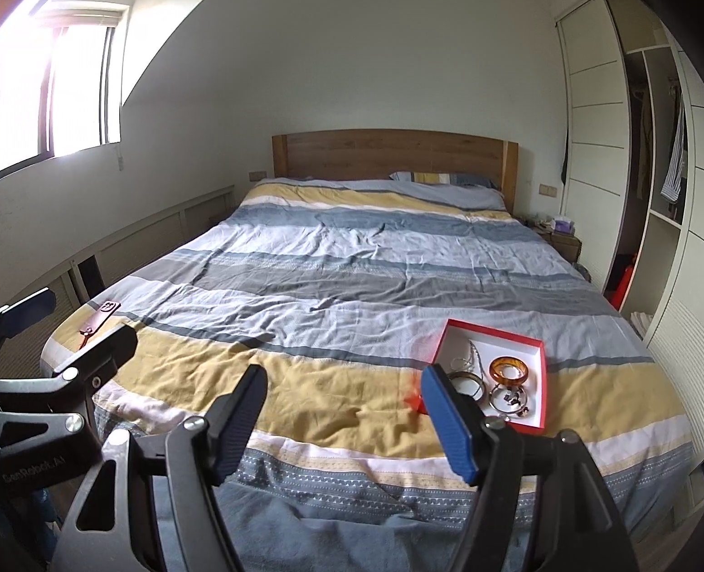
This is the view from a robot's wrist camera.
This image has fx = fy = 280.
Depth of the striped duvet at column 348, row 279 from the viewer? Use millimeters.
753
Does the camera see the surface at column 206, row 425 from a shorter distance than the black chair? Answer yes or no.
Not visible
Checking: how far is the shallow red tray at column 541, row 383 from the surface at column 315, row 425? Use millimeters.
379
depth of the wooden headboard at column 393, row 153
Use millimeters.
1827
Locate the striped pillow and estimate the distance from the camera (millimeters).
column 444, row 179, 1758 mm
